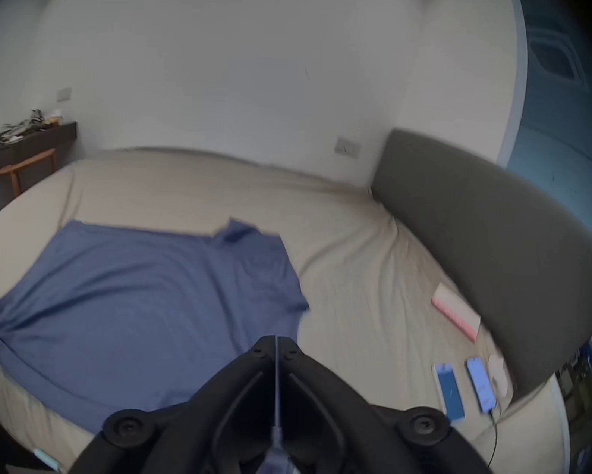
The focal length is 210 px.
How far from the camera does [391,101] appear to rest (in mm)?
1184

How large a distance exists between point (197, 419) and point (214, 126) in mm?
1410

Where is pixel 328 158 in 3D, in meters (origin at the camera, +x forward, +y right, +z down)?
(1.372, 0.226, -0.532)

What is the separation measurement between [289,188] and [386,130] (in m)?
0.894

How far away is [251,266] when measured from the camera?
0.485 m

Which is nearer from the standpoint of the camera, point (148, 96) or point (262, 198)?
point (262, 198)

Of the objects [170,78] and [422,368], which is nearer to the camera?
[422,368]

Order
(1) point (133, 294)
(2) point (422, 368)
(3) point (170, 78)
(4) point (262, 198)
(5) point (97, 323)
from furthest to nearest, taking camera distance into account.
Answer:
(3) point (170, 78)
(4) point (262, 198)
(2) point (422, 368)
(1) point (133, 294)
(5) point (97, 323)

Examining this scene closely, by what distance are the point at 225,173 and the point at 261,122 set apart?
0.461m

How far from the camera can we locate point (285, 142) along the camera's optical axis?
50.29 inches

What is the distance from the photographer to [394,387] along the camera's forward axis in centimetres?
31.0

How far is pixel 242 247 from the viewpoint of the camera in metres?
0.533

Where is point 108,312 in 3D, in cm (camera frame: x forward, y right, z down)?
(26.3, -33.4, 13.2)

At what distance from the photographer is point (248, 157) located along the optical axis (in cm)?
129.7

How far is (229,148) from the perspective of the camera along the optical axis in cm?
124.1

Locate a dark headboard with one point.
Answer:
(478, 253)

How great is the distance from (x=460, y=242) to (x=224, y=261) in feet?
2.837

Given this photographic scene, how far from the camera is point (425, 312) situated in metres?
0.521
